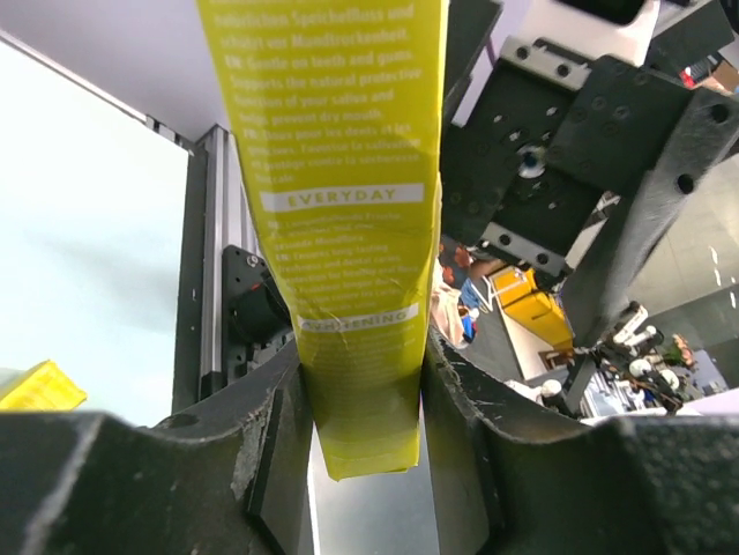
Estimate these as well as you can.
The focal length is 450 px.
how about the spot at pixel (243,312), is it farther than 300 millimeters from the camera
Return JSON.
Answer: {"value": true}
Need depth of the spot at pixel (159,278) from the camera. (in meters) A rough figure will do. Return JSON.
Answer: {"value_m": 0.46}
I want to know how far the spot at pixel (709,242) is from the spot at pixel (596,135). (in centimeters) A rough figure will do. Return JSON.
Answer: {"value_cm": 495}
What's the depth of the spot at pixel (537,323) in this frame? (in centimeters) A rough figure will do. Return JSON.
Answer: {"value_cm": 450}
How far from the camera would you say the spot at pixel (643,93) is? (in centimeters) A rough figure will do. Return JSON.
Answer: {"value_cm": 17}
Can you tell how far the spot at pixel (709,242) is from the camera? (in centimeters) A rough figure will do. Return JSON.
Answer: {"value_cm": 410}
